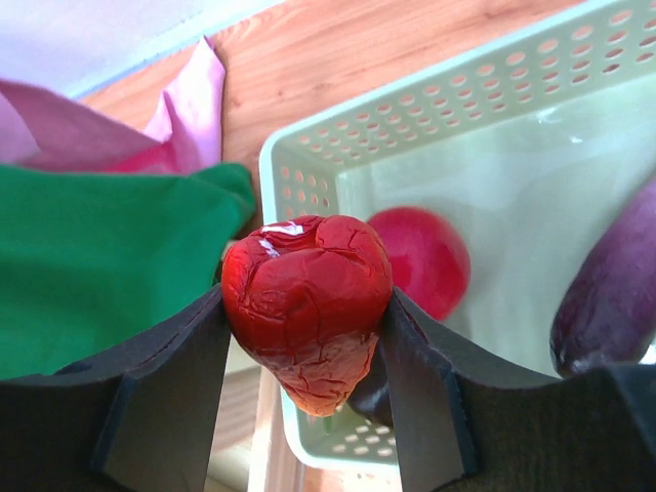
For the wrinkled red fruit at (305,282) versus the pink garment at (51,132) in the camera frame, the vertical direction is down.
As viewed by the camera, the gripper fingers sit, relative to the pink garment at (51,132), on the right.
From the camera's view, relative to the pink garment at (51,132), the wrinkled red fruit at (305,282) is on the right.
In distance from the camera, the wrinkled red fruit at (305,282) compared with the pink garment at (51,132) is closer.
